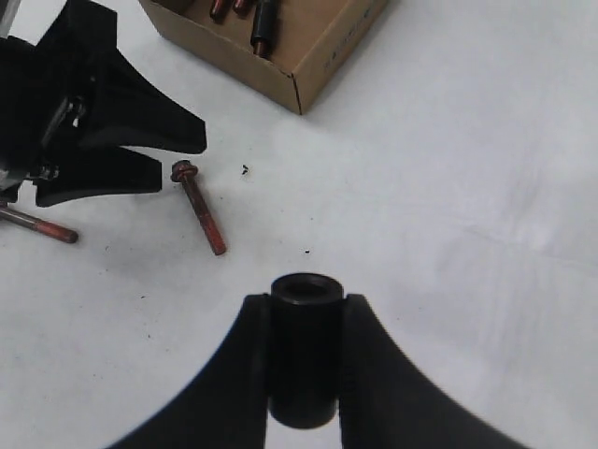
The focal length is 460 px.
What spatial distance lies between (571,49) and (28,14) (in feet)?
1.50

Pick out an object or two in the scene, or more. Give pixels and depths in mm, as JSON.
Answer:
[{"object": "box", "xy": [322, 55], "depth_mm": 324}, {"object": "black sleeve", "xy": [307, 351], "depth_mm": 105}, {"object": "bolt", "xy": [199, 207], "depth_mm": 333}]

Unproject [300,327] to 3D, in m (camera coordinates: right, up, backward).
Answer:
(-0.001, -0.028, -0.103)

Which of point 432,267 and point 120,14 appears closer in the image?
point 432,267

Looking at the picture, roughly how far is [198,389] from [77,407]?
0.29 m

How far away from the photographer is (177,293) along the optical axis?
322mm

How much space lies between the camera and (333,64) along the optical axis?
0.35 meters

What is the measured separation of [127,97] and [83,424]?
0.712 ft

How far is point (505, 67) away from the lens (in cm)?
35.3

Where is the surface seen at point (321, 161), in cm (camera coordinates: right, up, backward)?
(1.4, 3.3, -34.3)

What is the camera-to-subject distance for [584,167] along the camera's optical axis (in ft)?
1.06

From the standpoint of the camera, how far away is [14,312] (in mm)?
328

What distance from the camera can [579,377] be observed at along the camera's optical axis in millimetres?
282

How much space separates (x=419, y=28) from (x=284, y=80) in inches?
5.17

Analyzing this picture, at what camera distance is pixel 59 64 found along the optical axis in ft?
0.66

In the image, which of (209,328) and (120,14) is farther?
(120,14)

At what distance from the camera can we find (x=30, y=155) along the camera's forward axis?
21.6 cm

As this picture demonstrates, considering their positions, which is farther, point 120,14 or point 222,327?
point 120,14
